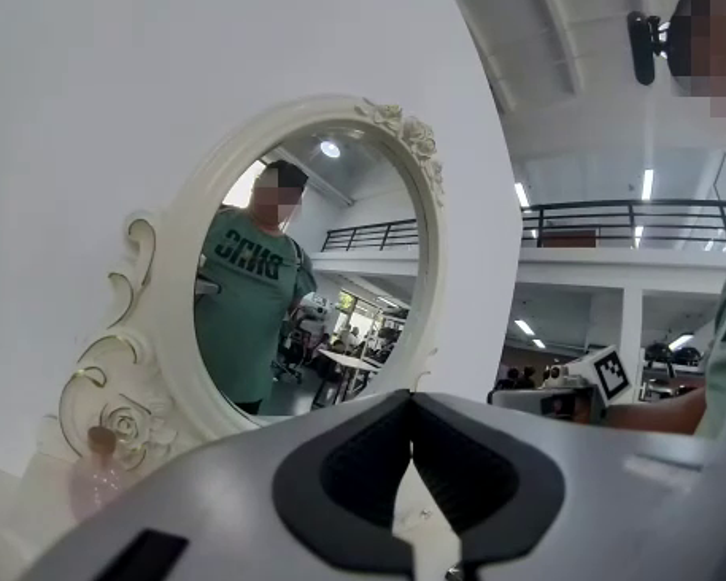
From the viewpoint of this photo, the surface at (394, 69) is 17 inches away.
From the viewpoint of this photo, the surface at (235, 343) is 14 inches away.
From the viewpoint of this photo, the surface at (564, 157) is 133 inches away.
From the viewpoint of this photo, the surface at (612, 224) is 85 inches away.
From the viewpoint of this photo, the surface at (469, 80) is 27 inches away.
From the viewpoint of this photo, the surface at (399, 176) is 20 inches away.
